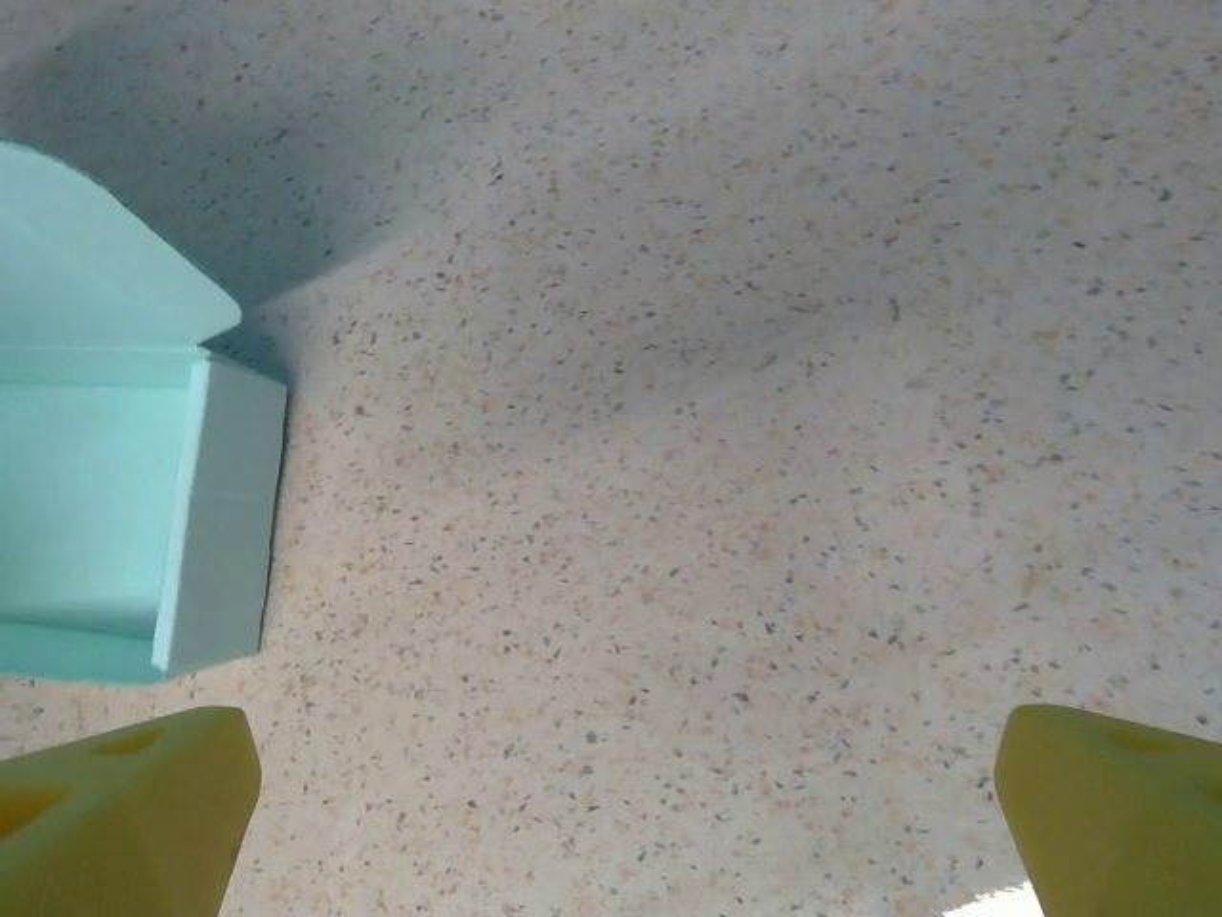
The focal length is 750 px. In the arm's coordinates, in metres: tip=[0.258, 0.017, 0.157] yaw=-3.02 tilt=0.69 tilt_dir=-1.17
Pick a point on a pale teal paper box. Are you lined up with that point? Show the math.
Pale teal paper box: pixel (142, 440)
Where the gripper would land if it went straight down: (727, 667)
Error right in the picture ≈ -0.229 m
Error up in the picture ≈ 0.087 m
Picture right, in the arm's axes = (cos(yaw), sin(yaw)) = (cos(-3.02), sin(-3.02)) = (-0.993, -0.121)
Picture up, in the arm's axes = (-sin(yaw), cos(yaw)) = (0.121, -0.993)
Move = error right · picture right + error up · picture up = -0.229 · (-0.993, -0.121) + 0.087 · (0.121, -0.993) = (0.238, -0.059) m
Target = tip + move = (0.258, 0.017) + (0.238, -0.059) = (0.496, -0.042) m
Length of the move = √(0.238² + (-0.059)²) = 0.245 m
Lined up (within 0.02 m)? 0.245 ≥ 0.02, so no
